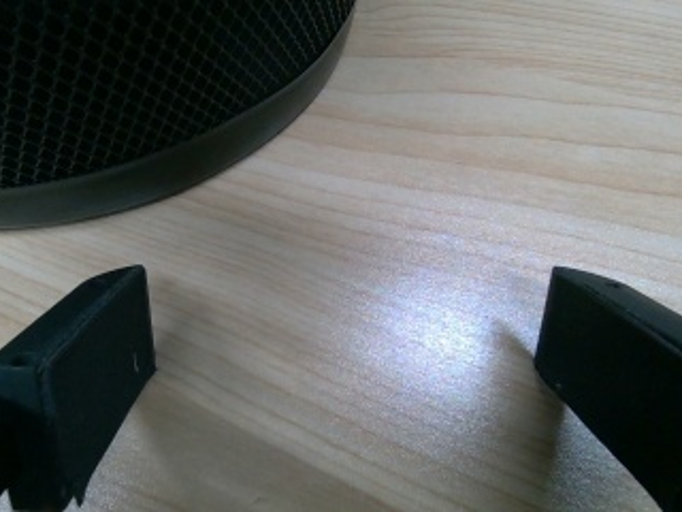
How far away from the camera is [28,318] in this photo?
10.0 centimetres

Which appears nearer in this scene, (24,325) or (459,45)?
(24,325)

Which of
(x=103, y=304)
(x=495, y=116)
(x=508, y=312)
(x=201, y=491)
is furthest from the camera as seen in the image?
(x=495, y=116)

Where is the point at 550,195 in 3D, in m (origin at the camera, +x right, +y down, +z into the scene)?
(0.055, -0.016, 0.126)

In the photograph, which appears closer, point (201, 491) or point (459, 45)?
point (201, 491)

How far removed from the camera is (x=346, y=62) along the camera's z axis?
0.146m

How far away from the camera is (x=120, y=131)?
0.307 ft

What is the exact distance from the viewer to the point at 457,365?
0.336 ft

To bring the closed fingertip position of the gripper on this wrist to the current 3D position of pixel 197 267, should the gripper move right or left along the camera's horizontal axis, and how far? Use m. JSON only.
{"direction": "left", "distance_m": 0.034}

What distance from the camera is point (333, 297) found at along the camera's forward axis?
0.108m

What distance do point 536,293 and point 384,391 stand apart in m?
0.043

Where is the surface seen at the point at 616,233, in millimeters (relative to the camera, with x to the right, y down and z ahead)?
(69, -6, 122)

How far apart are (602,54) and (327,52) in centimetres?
9.2

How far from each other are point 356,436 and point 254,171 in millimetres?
71

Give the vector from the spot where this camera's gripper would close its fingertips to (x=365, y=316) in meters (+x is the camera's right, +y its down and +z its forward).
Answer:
(0.006, 0.007, -0.007)

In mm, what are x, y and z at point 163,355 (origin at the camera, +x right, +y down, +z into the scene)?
(-39, 22, 98)

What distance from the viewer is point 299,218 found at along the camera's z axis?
11.7 cm

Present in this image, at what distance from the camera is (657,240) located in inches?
4.79

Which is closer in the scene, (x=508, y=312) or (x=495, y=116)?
(x=508, y=312)

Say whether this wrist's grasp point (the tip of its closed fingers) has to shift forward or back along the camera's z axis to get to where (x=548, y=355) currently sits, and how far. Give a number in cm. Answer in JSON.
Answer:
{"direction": "back", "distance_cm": 2.3}

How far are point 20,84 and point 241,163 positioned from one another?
0.056 meters

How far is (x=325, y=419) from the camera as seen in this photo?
0.095 m

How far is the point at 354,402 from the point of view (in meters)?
0.097

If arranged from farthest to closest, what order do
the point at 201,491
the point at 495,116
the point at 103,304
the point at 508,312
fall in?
1. the point at 495,116
2. the point at 508,312
3. the point at 201,491
4. the point at 103,304

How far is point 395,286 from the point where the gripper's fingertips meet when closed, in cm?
1.4

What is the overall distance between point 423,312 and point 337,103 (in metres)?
0.068

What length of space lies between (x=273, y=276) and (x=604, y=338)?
67mm
